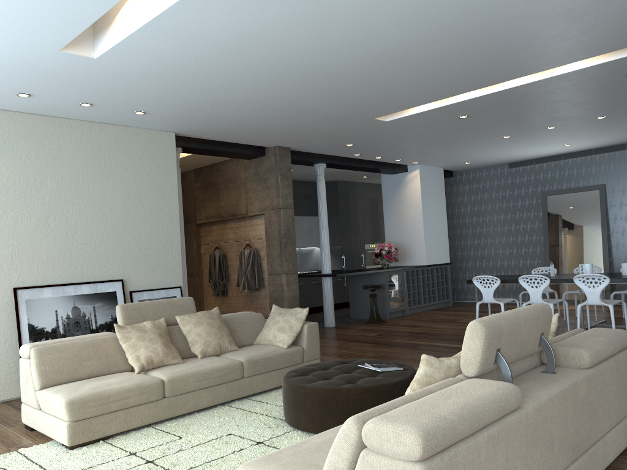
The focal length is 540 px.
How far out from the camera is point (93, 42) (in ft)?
14.6

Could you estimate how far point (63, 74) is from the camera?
475 centimetres

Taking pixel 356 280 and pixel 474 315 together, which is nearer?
pixel 474 315

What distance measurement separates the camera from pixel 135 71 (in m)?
4.80

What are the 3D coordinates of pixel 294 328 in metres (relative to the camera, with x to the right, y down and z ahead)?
(-0.19, 0.94, 5.48)

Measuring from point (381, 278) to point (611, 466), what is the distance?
715cm

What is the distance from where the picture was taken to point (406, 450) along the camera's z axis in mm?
1773

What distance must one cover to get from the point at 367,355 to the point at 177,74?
3.94 meters

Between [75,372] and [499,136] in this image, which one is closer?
[75,372]

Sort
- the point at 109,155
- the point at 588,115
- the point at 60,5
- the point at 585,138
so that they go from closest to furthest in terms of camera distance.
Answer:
the point at 60,5, the point at 109,155, the point at 588,115, the point at 585,138

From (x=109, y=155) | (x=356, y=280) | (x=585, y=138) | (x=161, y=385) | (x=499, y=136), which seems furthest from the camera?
(x=356, y=280)

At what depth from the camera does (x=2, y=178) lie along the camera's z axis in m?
5.61

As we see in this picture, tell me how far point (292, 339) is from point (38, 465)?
8.14 feet

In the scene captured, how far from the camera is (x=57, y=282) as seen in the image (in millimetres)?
5923

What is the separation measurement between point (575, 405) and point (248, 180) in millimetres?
6867

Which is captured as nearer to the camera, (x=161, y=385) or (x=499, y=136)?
(x=161, y=385)

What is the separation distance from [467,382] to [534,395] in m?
0.37

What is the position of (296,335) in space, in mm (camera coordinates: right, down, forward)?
(-174, 1000, 5426)

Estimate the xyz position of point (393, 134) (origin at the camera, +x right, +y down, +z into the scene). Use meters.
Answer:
(1.18, -1.49, 8.05)

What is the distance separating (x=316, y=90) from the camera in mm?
5686

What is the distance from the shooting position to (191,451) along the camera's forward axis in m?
3.64

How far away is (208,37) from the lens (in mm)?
4165

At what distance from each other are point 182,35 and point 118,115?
2.39m
